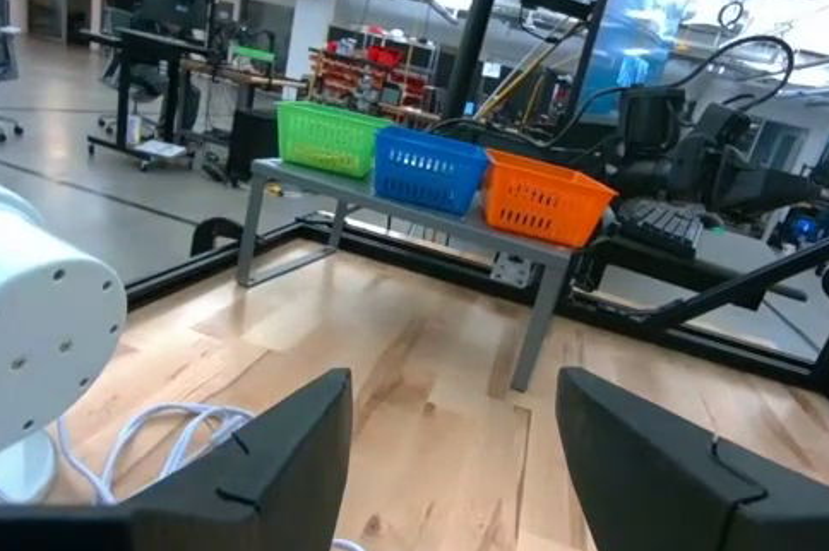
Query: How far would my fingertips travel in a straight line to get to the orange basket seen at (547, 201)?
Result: My estimate: 16.5 in.
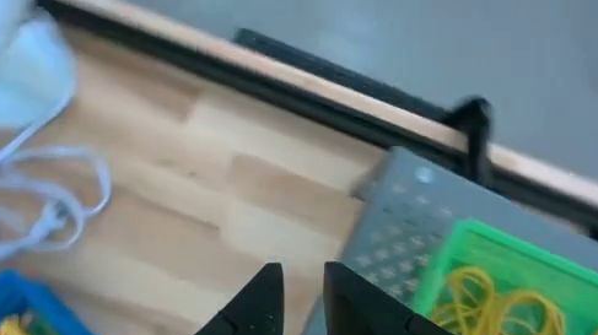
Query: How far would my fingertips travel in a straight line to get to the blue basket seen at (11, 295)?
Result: My estimate: 12.8 in.
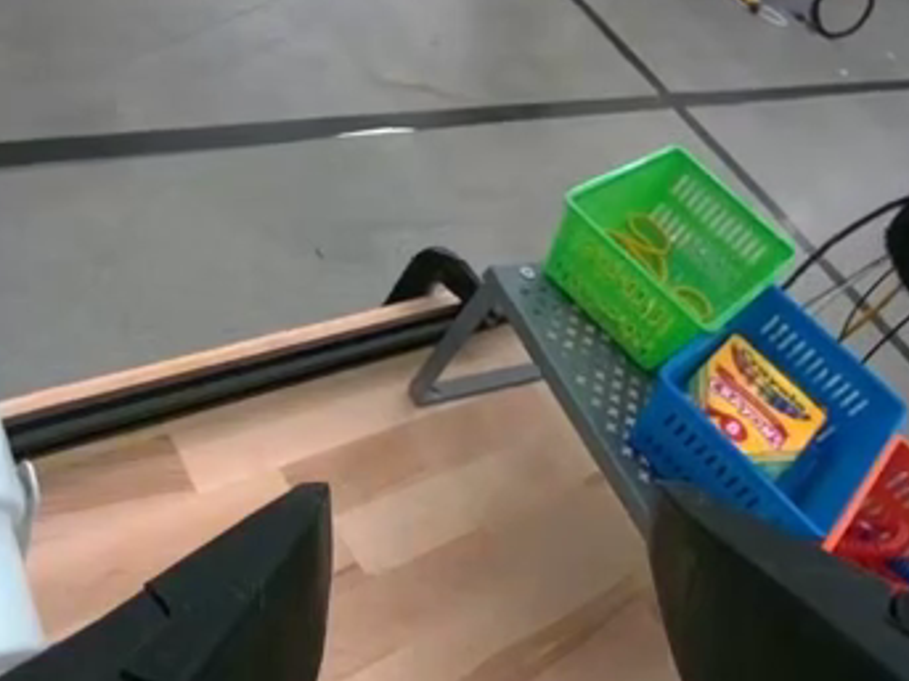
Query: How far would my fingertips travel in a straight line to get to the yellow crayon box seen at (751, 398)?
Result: My estimate: 16.1 in.
